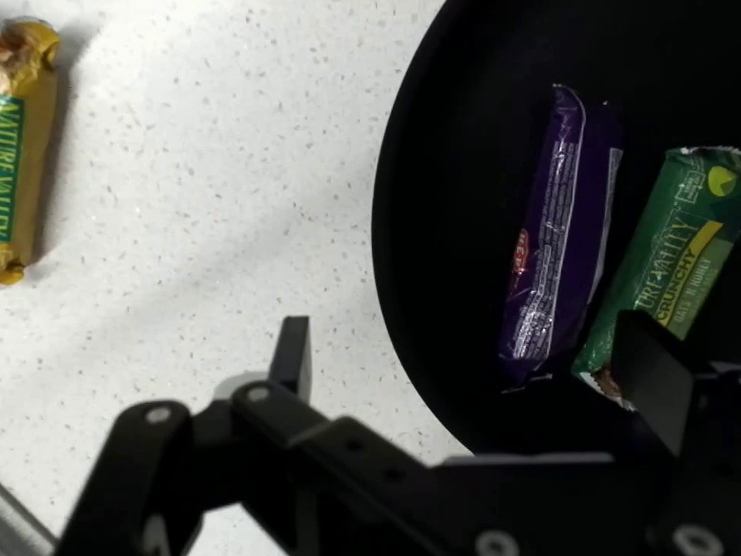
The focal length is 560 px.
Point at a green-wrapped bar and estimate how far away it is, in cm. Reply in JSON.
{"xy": [678, 241], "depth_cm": 25.6}
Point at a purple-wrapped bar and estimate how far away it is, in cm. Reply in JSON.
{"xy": [555, 241], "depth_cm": 25.2}
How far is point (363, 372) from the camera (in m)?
0.307
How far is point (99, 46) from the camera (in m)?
0.253
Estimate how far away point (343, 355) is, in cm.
30.4
